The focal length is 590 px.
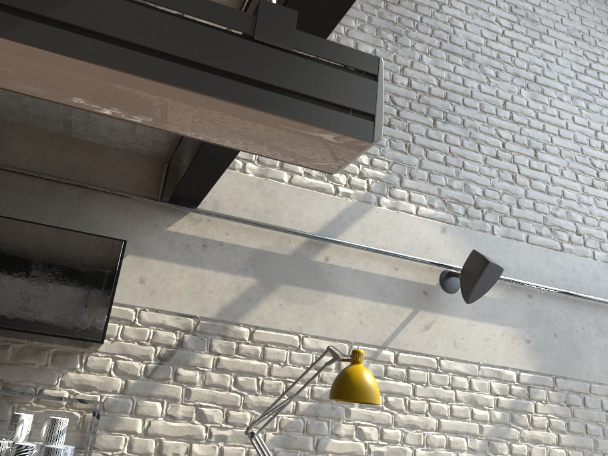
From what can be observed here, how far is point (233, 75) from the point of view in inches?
25.3

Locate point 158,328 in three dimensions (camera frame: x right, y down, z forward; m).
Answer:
(-0.68, 0.47, 2.81)

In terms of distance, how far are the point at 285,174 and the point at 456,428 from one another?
165 cm

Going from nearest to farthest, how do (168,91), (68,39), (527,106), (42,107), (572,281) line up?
(68,39) < (168,91) < (42,107) < (572,281) < (527,106)

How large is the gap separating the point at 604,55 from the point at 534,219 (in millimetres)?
1709

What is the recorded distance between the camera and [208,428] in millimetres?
2791

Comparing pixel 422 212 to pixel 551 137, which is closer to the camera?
pixel 422 212

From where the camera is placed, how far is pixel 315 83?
0.68 m

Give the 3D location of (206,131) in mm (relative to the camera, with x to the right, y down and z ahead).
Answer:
(-117, -116, 706)

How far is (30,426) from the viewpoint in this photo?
2.39 m

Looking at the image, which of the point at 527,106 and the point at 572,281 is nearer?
the point at 572,281

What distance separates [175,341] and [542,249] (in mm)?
2374

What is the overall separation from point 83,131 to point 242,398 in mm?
1480

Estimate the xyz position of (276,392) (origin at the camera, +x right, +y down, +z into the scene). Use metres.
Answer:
(-0.13, 0.79, 2.94)

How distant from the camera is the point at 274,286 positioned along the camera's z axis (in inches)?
121

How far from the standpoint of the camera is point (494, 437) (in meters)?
3.34

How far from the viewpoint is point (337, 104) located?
685 millimetres

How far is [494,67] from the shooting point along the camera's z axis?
4071 mm

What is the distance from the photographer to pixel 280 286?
308 centimetres

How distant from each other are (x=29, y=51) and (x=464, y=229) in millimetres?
3284

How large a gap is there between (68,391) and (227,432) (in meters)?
0.73

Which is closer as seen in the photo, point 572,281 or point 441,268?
point 441,268

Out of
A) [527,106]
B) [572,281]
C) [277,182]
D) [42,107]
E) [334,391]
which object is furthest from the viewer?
[527,106]
